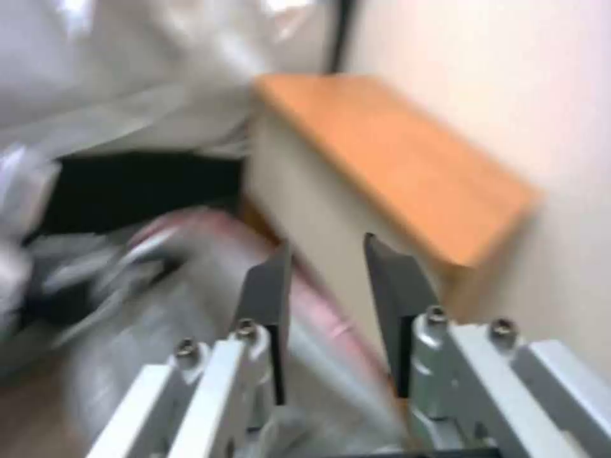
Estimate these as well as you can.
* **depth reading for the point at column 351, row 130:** 45.3 centimetres
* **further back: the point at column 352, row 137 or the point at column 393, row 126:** the point at column 393, row 126
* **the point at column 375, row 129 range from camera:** 48.4 centimetres
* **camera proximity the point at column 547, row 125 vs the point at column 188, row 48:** the point at column 188, row 48
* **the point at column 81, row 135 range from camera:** 38.2 centimetres
